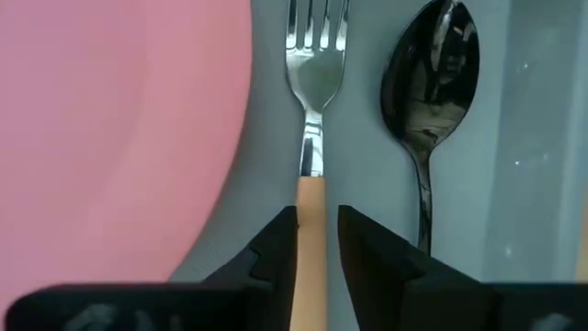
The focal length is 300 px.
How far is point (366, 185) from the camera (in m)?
0.127
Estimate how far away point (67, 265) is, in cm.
10.7
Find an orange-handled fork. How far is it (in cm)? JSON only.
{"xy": [312, 138], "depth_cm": 11.9}
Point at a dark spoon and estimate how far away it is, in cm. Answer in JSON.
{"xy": [430, 83], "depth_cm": 11.7}
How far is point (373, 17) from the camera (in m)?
0.123
